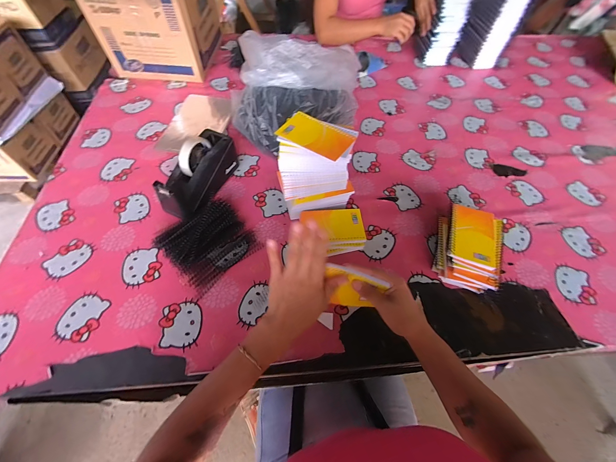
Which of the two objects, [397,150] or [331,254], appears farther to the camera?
[397,150]

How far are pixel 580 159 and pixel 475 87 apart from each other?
417 millimetres

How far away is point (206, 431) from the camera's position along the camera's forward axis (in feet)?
1.07

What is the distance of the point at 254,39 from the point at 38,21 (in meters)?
2.13

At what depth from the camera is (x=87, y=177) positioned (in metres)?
0.66

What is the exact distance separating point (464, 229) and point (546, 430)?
1.45 metres

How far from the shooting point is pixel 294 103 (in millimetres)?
615

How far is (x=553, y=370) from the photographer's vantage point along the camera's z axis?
1.35m

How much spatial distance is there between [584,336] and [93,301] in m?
0.94

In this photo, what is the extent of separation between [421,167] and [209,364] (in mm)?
678

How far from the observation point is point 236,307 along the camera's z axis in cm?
50.5

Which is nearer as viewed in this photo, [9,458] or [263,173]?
[263,173]

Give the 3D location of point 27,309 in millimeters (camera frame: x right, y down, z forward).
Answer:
(-518, 145, 493)

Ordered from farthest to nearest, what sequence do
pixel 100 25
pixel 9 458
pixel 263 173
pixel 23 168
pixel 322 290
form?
1. pixel 23 168
2. pixel 9 458
3. pixel 100 25
4. pixel 263 173
5. pixel 322 290

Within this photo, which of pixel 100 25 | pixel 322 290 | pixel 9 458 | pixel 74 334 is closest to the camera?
pixel 322 290

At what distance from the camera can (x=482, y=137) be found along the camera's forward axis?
0.82m

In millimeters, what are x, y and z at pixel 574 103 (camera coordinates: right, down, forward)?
(994, -475, 1001)

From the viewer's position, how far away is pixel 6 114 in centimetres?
148.2

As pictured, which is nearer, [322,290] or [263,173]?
[322,290]

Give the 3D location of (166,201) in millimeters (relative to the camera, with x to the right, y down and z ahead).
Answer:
(-306, -65, 578)

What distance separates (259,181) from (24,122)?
186.7 centimetres

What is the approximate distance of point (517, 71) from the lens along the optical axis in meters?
1.04

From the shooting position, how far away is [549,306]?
21.39 inches
